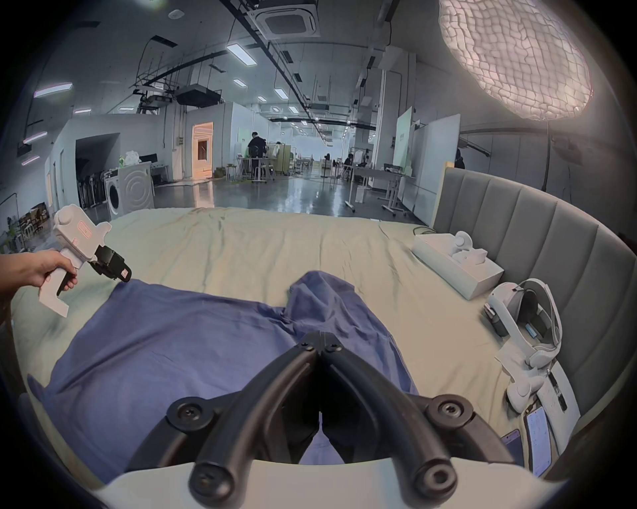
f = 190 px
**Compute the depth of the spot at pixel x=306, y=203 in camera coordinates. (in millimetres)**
It's roughly 3277 millimetres from the lens.

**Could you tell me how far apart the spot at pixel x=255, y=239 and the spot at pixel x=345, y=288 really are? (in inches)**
I get 13.8 inches.

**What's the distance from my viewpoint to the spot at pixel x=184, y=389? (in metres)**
0.171 metres from the camera.

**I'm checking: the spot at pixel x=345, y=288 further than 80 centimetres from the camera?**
no

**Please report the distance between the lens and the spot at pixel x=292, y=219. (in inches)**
Around 32.4 inches.

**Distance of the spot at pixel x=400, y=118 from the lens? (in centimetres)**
327.9 centimetres from the camera.

